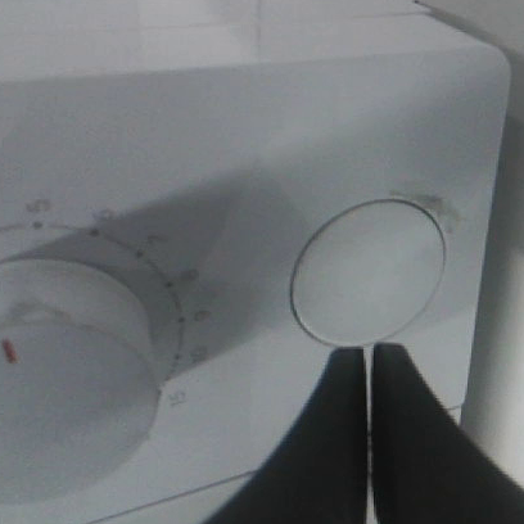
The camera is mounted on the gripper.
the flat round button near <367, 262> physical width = 3.5 centimetres
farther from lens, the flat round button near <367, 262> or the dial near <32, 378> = the flat round button
